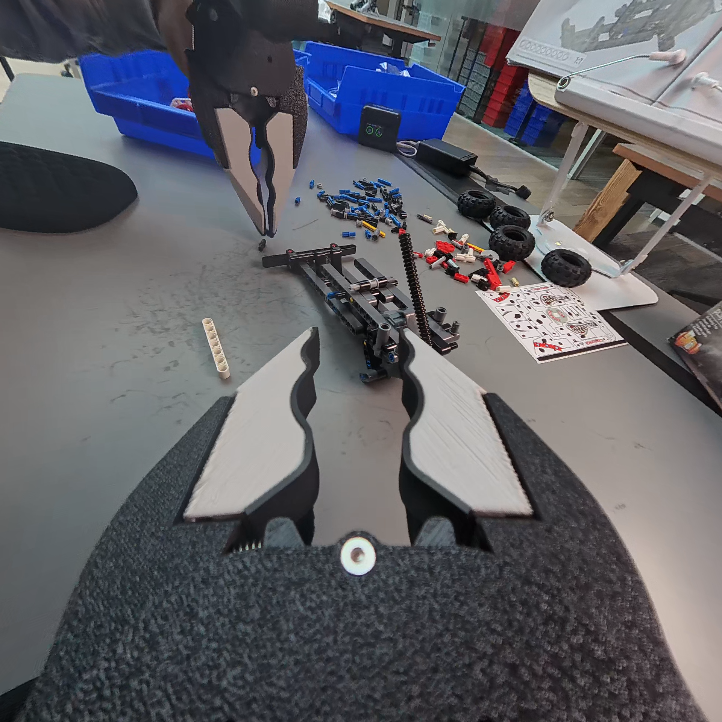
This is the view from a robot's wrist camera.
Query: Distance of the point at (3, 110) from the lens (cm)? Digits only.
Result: 40.9
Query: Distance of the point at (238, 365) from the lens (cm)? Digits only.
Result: 22.2
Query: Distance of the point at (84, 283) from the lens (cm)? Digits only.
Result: 24.4
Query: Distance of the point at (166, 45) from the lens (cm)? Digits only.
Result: 25.6
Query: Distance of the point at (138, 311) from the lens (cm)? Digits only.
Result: 23.6
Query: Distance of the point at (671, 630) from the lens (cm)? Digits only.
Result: 16.4
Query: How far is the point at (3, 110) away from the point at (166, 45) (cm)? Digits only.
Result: 36.0
